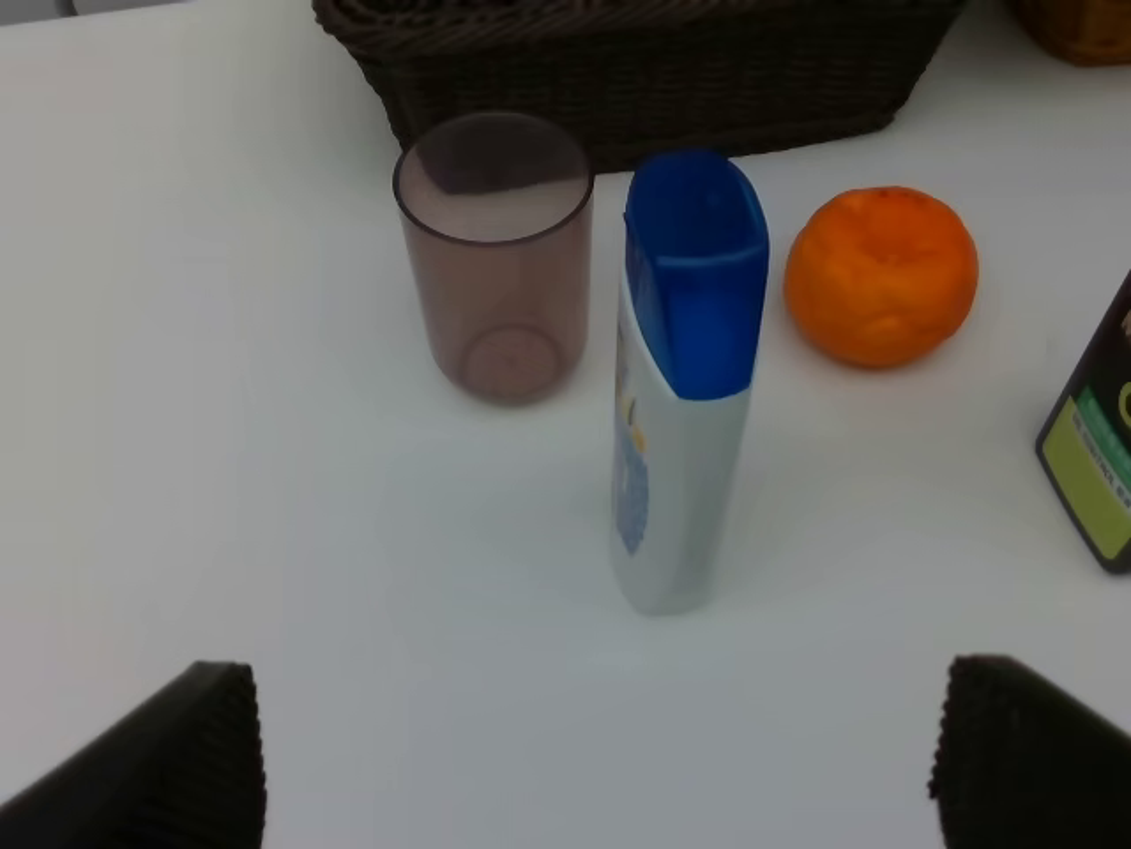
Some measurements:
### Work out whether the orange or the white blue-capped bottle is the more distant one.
In terms of distance to the camera, between the orange and the white blue-capped bottle the larger belongs to the orange.

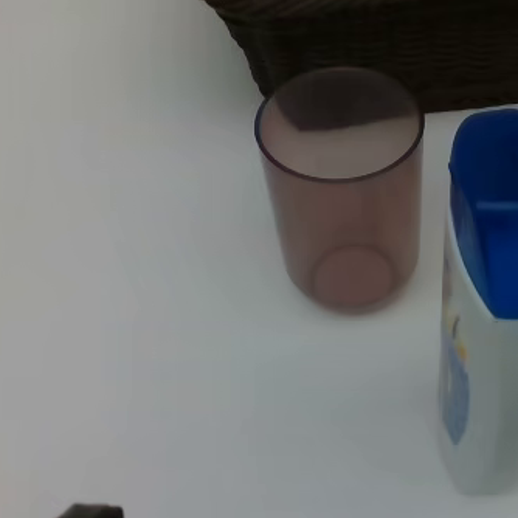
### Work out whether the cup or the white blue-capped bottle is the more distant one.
In terms of distance to the camera, between the cup and the white blue-capped bottle the larger belongs to the cup.

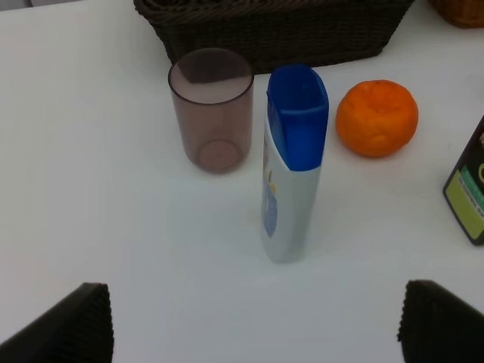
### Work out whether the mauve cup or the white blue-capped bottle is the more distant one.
In terms of distance to the camera, between the mauve cup and the white blue-capped bottle the larger belongs to the mauve cup.

